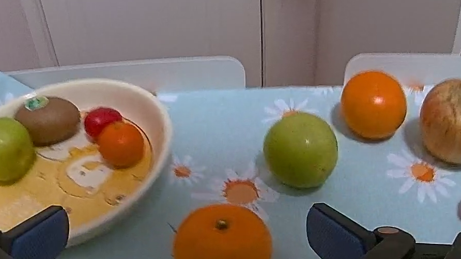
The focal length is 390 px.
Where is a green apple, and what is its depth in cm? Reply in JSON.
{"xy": [301, 145], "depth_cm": 25.8}
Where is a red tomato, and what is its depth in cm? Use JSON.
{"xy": [97, 119], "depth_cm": 33.0}
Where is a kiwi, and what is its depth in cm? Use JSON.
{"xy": [51, 119], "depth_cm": 32.9}
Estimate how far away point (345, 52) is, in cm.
94.8
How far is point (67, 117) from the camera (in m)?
0.337
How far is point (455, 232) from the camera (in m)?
0.223
